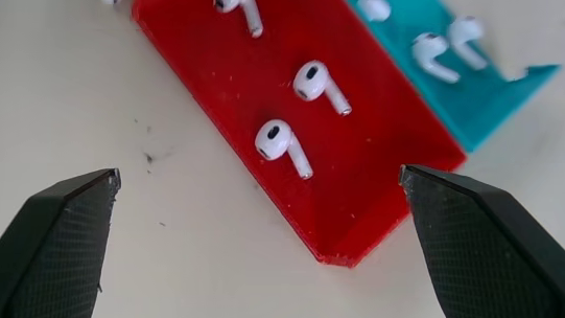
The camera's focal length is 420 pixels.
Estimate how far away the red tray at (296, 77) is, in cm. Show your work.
Real size ≈ 9.4 cm
Edges: (223, 134), (364, 26)
Size in pixels = √((364 - 223)² + (134 - 26)²) = 178 px
Depth = focal length · real size / size in pixels = 420 · 9.4 / 178 = 22.2 cm
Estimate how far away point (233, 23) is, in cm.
22.7
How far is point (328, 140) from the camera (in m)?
0.223
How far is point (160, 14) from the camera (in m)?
0.219
